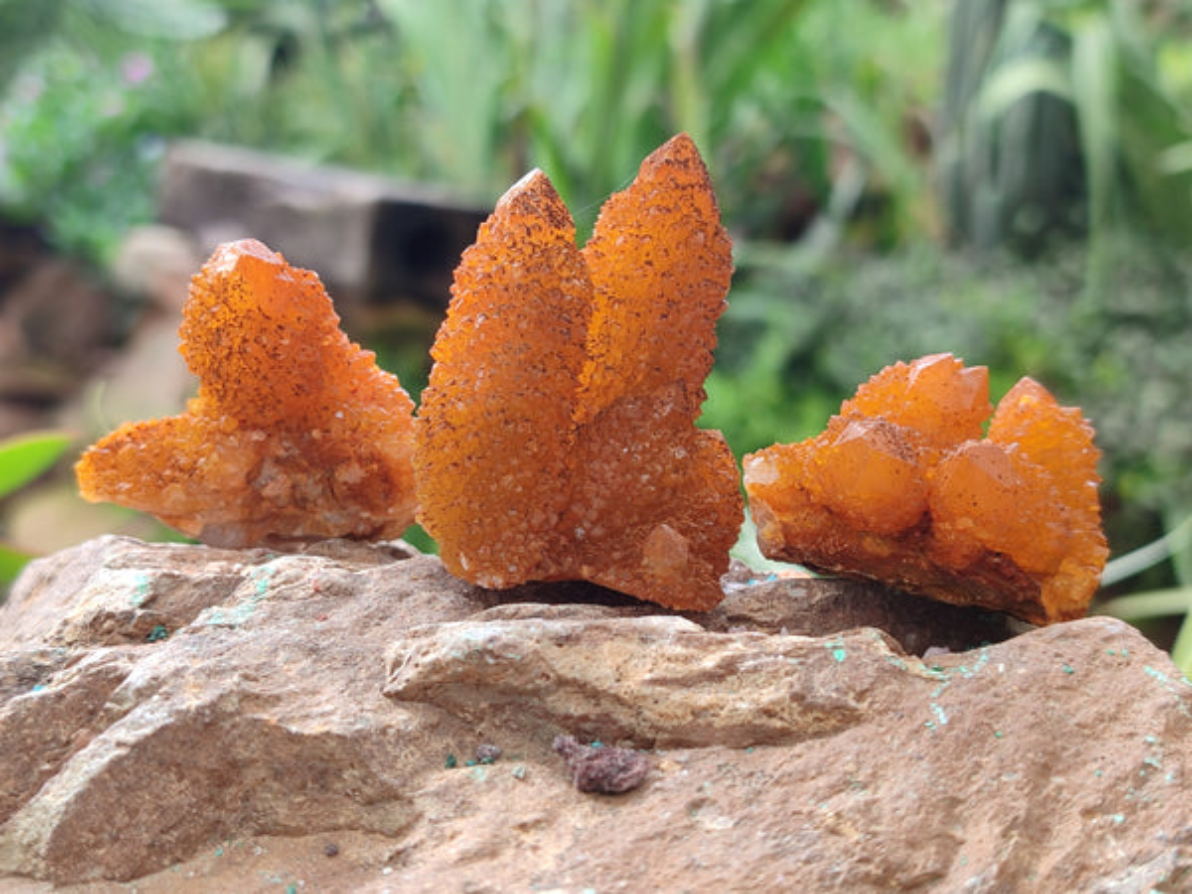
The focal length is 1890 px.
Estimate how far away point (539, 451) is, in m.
0.25
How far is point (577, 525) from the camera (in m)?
0.26
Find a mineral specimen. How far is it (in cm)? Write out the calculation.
Pixel: (587, 394)
Endpoints: (563, 577), (650, 155)
Span in pixels = √((650 - 563)² + (577 - 155)²) = 431 px
Physical span ≈ 5.8 cm
Depth = focal length × physical span / span in pixels = 1890 × 5.8 / 431 = 25.4 cm
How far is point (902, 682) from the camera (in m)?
0.24
